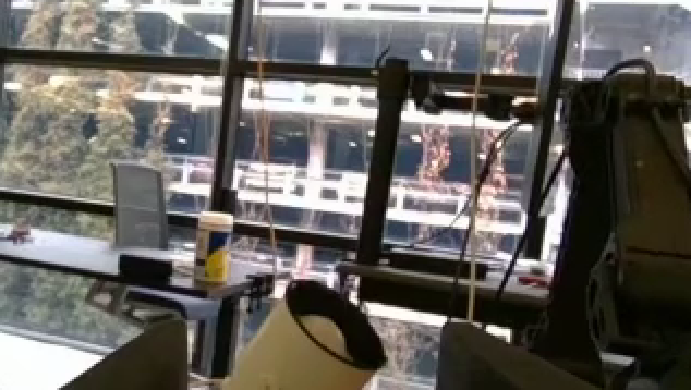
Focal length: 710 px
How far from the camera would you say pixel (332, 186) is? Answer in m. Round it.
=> Approximately 3.16 m
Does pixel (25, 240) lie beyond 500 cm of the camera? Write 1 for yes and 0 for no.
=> 0
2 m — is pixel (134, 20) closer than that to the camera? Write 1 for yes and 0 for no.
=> 0
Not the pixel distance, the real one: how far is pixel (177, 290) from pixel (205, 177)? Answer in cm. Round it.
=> Approximately 133 cm
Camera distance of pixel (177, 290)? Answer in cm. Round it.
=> Approximately 200 cm
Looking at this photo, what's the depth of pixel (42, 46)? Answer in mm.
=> Approximately 3427 mm
